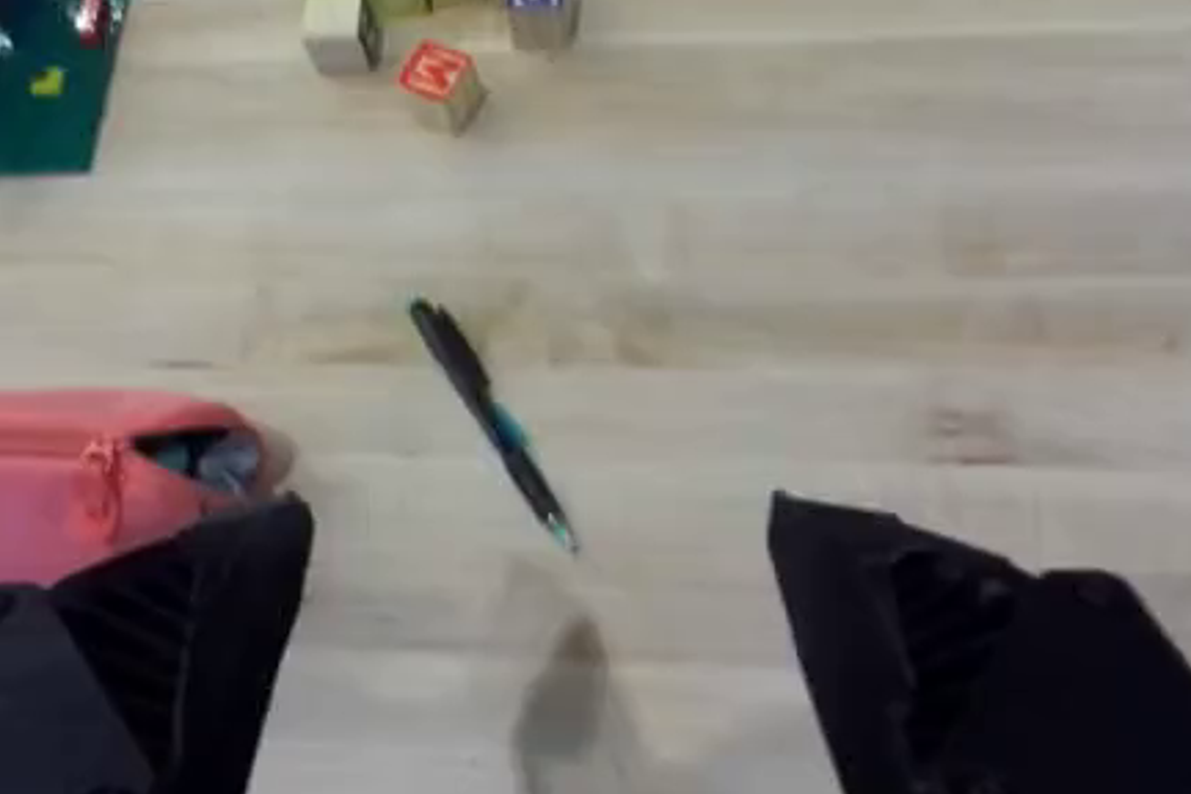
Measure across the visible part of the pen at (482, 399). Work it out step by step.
Physical span ~ 14.3 cm
Opposite edges: (418, 298), (578, 549)
Span in the image = sqrt((578 - 418)**2 + (549 - 298)**2) = 298 px
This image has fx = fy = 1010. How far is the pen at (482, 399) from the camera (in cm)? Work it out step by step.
Depth = focal length * physical span / span in the image = 1010 * 14.3 / 298 = 48.5 cm
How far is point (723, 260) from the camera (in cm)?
48.1
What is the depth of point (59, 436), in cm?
39.6
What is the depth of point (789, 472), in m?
0.45
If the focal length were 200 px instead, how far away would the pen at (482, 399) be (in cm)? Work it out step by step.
Depth = focal length * physical span / span in the image = 200 * 14.3 / 298 = 9.6 cm
